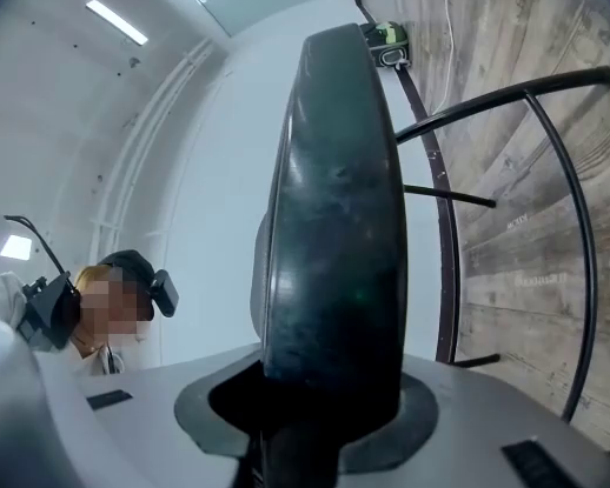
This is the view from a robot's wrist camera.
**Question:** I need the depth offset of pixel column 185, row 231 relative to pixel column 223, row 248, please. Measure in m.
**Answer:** 0.198m.

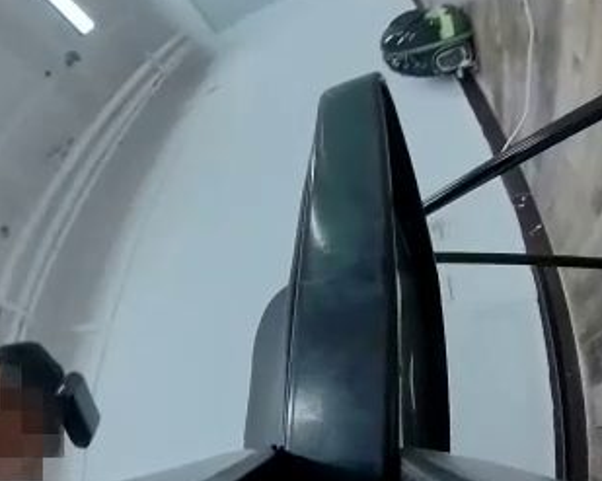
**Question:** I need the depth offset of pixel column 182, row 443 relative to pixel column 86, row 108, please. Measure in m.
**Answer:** -1.888m.

